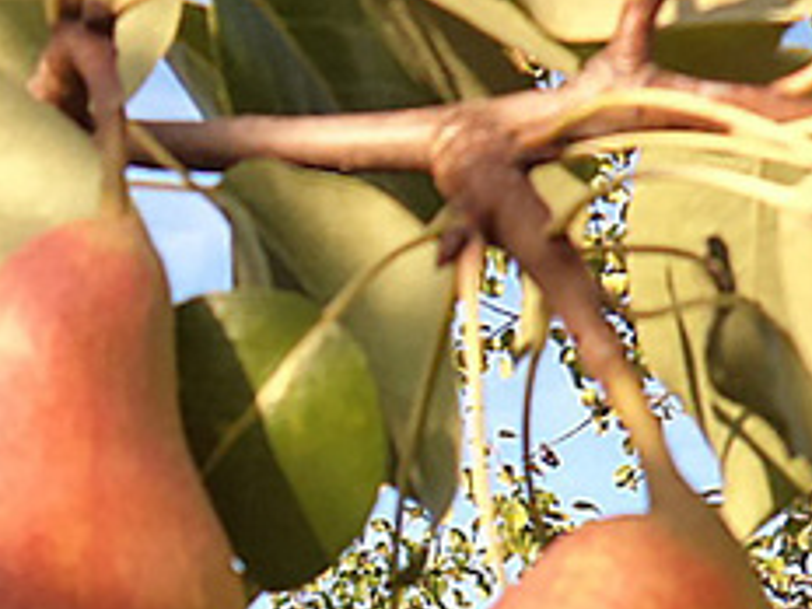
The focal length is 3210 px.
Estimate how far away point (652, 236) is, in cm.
42.9
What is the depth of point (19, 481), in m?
0.362
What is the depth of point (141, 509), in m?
0.369
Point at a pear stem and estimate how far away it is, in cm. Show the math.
Position in the image: (558, 281)
Edge pixels: (453, 131), (691, 495)
Size in pixels = √((691 − 453)² + (495 − 131)²) = 435 px
Actual size ≈ 5.3 cm
Distance = focal length × actual size ÷ size in pixels = 3210 × 5.3 ÷ 435 = 39.1 cm
